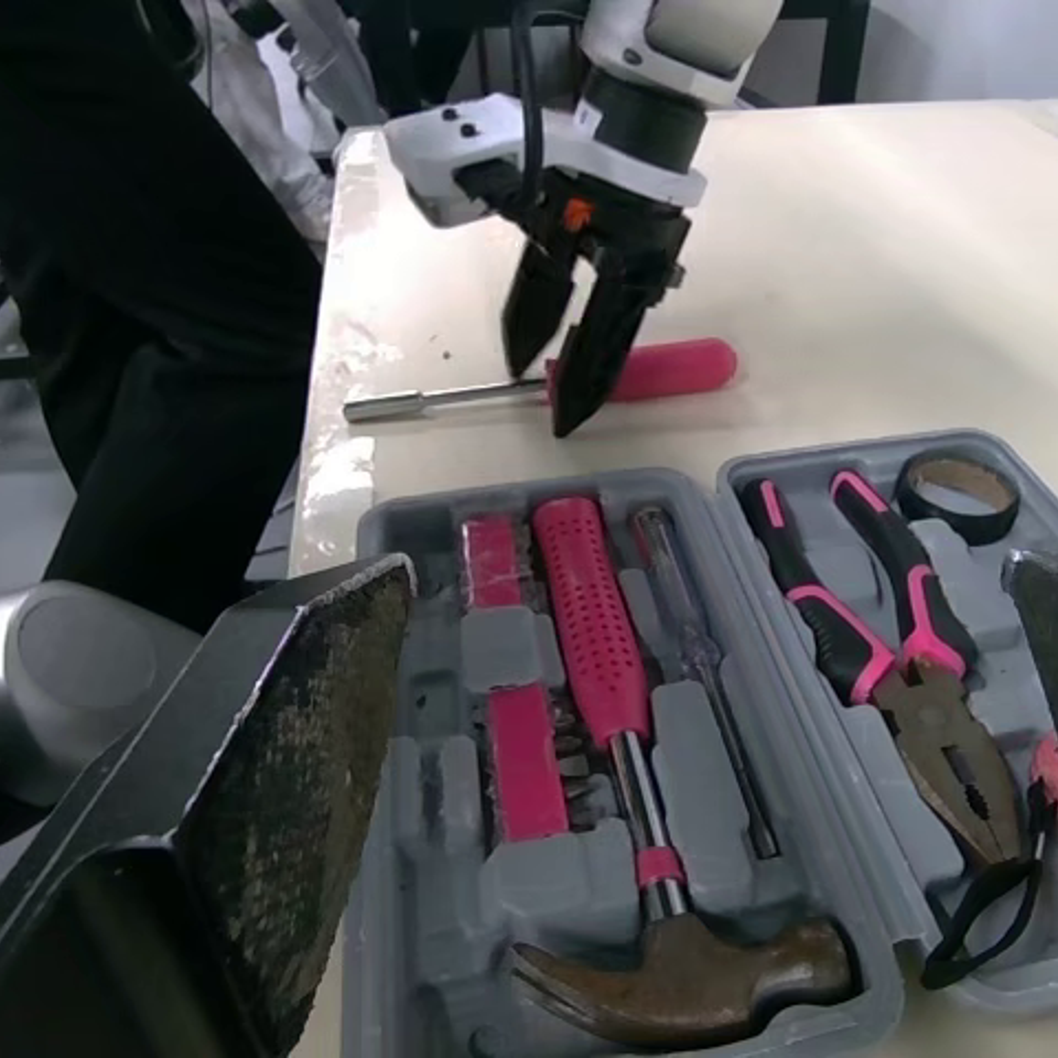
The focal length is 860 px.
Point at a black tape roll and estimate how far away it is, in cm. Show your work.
Location: (946, 468)
Endpoints: (901, 470), (1015, 519)
Apparent size = √((1015 - 901)² + (519 - 470)²) = 124 px
Real size ≈ 4.2 cm
Depth = focal length · real size / apparent size = 860 · 4.2 / 124 = 29.1 cm
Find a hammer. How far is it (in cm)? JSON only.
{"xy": [702, 990], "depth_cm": 18.8}
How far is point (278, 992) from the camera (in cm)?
6.5
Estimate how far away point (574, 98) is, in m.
0.31
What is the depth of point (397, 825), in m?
0.22
